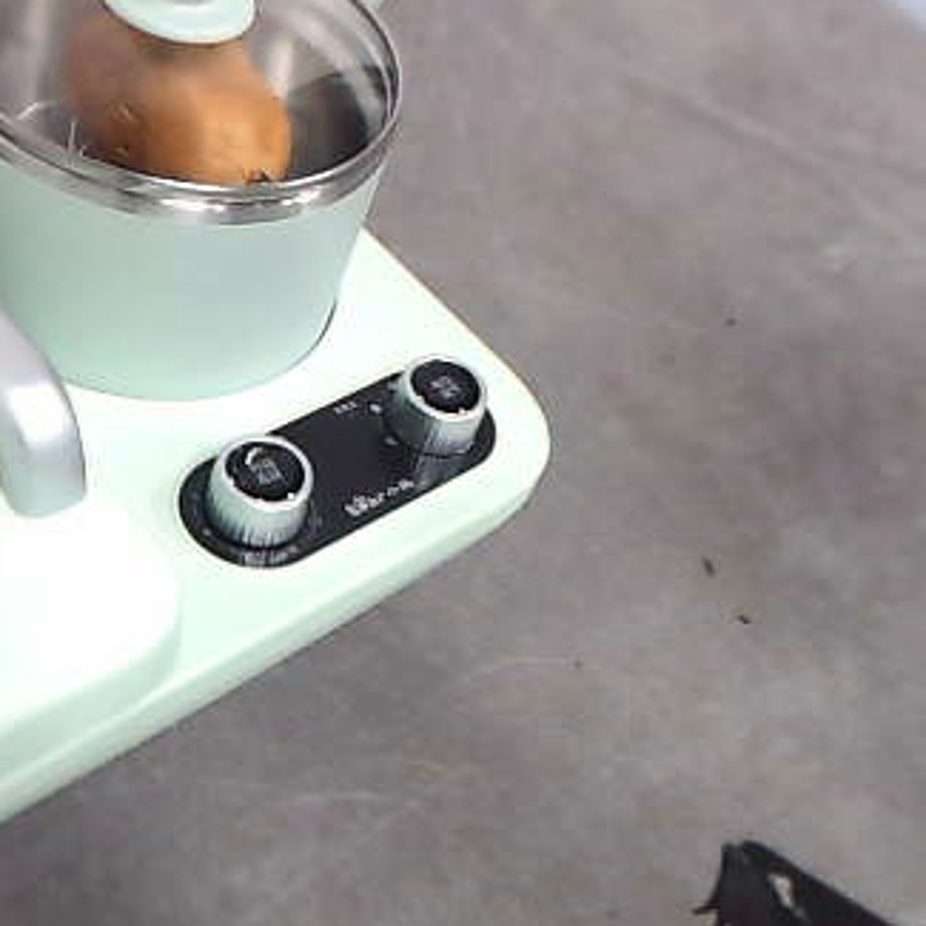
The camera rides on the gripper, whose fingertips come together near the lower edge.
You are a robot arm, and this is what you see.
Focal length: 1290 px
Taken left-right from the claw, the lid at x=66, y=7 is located 9.4 centimetres left.
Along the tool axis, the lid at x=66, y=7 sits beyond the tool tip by 39.0 centimetres.
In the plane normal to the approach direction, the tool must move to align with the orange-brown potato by 5.2 centimetres left and 6.7 centimetres up.
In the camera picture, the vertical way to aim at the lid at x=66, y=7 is up.
